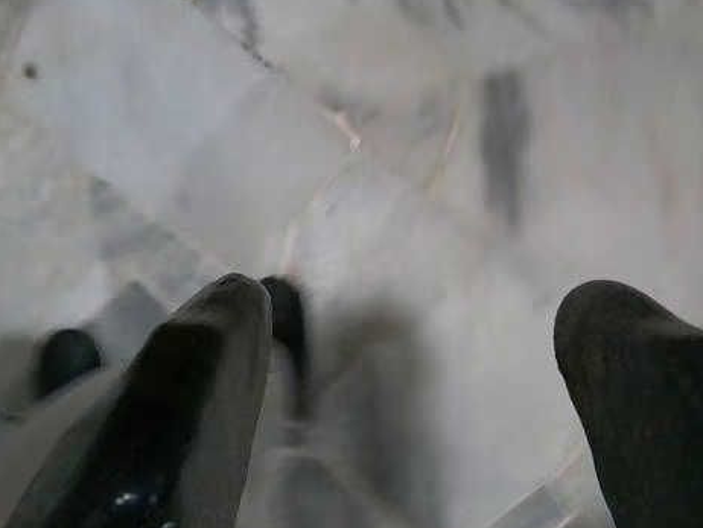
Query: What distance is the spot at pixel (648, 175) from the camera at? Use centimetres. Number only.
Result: 64.7
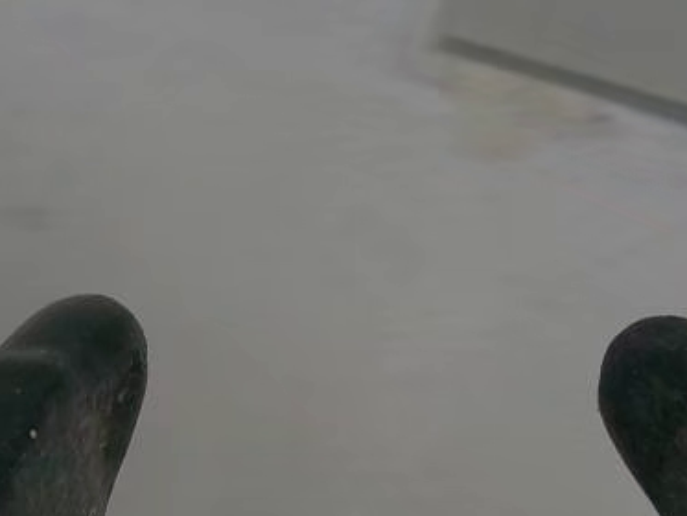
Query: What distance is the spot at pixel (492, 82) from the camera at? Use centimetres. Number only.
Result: 37.5
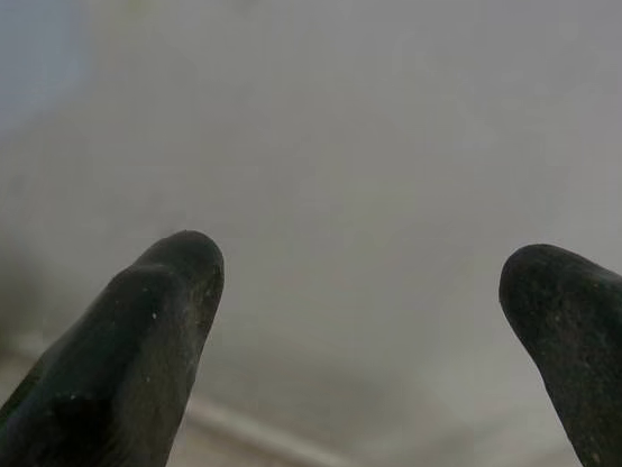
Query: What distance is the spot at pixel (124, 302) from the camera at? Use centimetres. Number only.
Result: 6.9
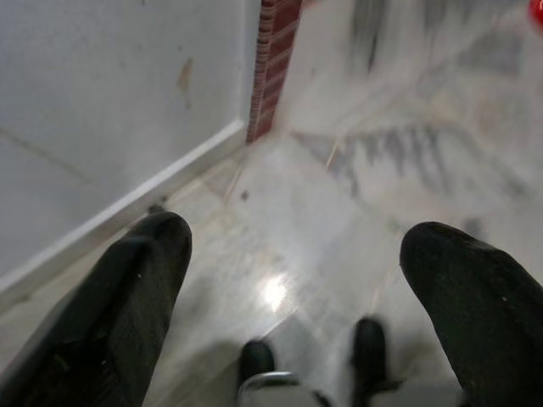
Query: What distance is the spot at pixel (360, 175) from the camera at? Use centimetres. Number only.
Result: 75.3
